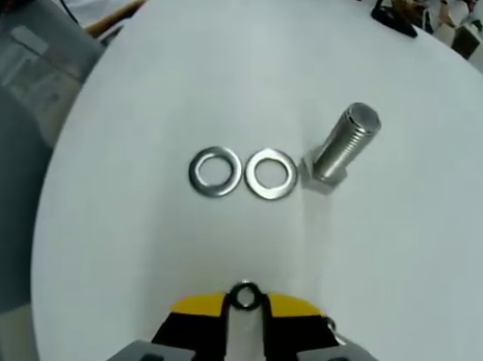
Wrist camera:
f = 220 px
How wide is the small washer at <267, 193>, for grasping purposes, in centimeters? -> 3.5 cm
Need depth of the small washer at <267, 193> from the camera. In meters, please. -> 0.139 m
